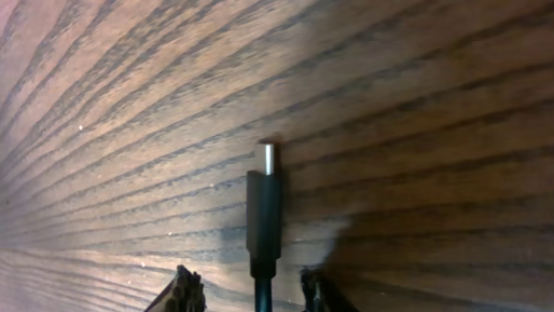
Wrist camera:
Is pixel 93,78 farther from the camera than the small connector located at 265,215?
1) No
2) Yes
2
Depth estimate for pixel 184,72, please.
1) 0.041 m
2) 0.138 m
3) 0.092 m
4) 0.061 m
3
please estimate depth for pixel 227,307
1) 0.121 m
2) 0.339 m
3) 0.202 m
1
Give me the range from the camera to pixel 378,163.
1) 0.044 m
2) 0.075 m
2
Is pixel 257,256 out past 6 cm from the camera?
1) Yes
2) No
1
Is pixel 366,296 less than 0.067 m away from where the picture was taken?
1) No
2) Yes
1
